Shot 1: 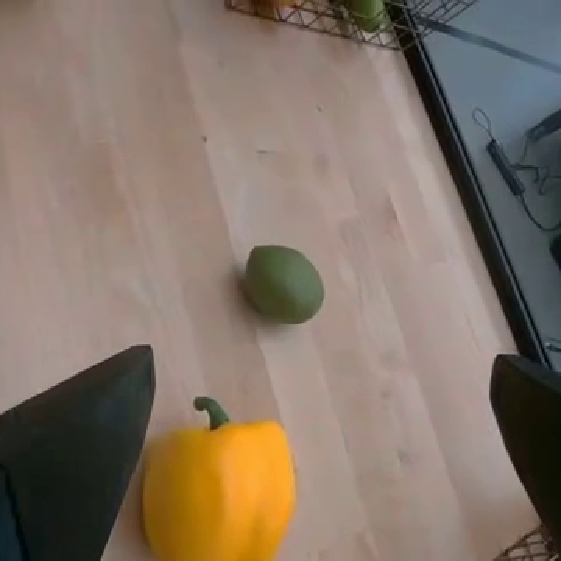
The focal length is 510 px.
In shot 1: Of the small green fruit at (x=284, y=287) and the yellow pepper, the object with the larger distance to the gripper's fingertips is the small green fruit.
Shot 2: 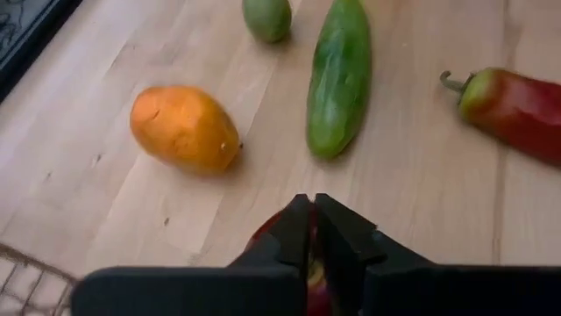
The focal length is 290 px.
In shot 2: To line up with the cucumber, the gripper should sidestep right.
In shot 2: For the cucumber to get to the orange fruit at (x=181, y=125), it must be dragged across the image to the left.
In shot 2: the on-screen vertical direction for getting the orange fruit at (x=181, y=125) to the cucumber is up
